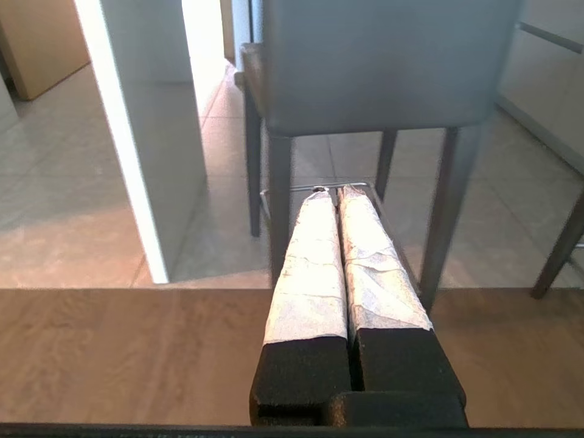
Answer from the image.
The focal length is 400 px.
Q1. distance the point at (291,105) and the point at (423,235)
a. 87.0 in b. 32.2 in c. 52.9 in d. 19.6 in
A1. b. 32.2 in

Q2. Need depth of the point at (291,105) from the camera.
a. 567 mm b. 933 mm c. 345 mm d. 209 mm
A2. a. 567 mm

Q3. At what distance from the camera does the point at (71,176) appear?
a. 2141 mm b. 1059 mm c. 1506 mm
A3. c. 1506 mm

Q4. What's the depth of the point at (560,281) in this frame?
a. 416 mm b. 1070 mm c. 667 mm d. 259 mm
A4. b. 1070 mm

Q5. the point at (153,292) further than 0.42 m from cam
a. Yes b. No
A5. a. Yes

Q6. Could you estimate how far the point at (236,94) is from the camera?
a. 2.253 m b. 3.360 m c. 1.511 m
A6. a. 2.253 m

